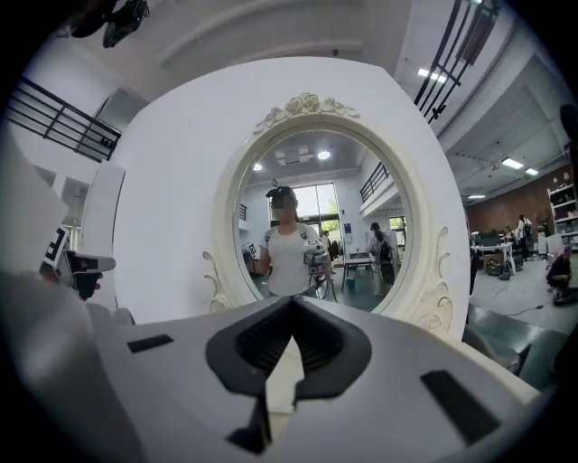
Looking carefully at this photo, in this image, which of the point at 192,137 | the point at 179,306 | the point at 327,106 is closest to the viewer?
the point at 327,106

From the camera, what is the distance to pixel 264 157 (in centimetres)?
36.1

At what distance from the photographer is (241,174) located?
1.131 ft

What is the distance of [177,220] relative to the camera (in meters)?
0.40

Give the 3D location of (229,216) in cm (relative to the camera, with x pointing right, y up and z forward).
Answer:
(-15.6, 3.7, 33.1)

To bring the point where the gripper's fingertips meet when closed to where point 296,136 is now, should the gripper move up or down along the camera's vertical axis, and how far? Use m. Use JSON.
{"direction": "up", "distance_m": 0.324}

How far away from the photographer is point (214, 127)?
1.398 feet

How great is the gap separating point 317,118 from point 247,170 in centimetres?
24.6

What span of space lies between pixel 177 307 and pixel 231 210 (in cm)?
41.4

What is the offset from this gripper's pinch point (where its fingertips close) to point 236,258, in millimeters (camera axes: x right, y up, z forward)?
(-127, -14, 212)

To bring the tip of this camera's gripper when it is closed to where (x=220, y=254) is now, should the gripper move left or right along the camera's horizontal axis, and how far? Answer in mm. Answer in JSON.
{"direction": "left", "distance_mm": 164}

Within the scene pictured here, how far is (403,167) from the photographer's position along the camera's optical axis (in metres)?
0.25

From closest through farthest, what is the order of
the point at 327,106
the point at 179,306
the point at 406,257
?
the point at 406,257 → the point at 327,106 → the point at 179,306

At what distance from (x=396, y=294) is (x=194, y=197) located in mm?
630

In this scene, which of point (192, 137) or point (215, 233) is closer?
point (215, 233)

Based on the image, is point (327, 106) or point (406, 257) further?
point (327, 106)

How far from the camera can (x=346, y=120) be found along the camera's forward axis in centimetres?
29.1

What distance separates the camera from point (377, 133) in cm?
26.8

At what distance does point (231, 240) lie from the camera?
0.32 meters

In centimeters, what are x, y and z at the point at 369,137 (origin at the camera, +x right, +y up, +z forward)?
(20.6, 24.5, 28.6)

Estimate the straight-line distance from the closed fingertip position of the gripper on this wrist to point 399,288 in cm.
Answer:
29.7

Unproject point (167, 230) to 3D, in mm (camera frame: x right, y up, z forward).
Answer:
(-458, 3, 405)

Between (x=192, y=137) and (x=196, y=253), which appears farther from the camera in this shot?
(x=192, y=137)

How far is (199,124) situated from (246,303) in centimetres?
73.5

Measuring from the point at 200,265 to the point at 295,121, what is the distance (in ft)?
1.67

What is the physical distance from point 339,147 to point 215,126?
48.3 centimetres

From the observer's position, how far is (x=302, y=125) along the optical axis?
33.8 cm
